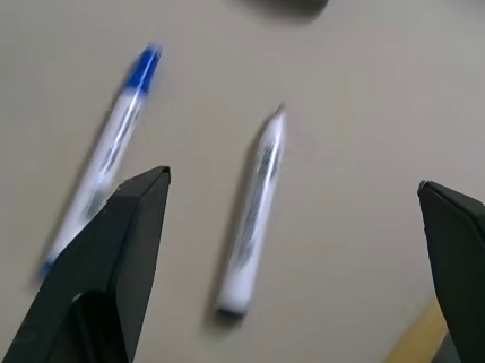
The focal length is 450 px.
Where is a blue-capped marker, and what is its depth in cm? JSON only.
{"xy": [94, 187], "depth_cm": 22.0}
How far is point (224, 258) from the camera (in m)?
0.231
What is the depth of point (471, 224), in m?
0.097
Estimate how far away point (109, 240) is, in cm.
9.0
